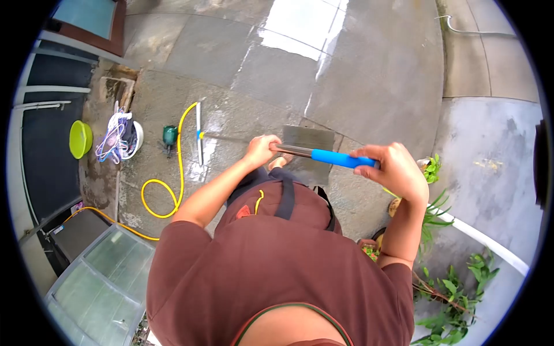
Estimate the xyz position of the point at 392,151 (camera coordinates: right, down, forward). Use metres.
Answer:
(0.173, -0.018, 0.226)

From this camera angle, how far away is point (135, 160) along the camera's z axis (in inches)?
48.27

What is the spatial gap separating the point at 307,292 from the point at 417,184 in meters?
0.226

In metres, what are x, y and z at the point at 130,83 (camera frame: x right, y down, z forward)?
(-1.284, -0.702, 1.024)

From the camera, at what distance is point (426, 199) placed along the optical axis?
0.213 meters

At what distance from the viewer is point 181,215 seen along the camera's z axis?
35.1 cm

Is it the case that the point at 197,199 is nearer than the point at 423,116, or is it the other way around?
the point at 197,199

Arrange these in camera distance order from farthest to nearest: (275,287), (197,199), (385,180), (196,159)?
(196,159), (197,199), (385,180), (275,287)

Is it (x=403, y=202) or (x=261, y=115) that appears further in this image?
(x=261, y=115)

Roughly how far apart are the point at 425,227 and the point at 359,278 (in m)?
1.543

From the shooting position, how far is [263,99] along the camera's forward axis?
4.159ft

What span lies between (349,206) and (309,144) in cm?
71.1

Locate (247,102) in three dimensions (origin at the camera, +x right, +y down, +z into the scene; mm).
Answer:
(-222, -455, 1262)

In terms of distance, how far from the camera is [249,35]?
3.711 ft

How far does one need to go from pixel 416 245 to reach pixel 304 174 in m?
1.164

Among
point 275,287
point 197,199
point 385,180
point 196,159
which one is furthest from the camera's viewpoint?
point 196,159

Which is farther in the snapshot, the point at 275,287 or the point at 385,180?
the point at 385,180

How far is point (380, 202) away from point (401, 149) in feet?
5.365

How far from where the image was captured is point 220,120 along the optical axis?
126.7 centimetres

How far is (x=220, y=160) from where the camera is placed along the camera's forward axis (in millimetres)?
1308

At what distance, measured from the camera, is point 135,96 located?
3.679ft

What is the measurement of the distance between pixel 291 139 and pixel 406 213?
115.8 centimetres

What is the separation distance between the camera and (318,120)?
1.345 metres
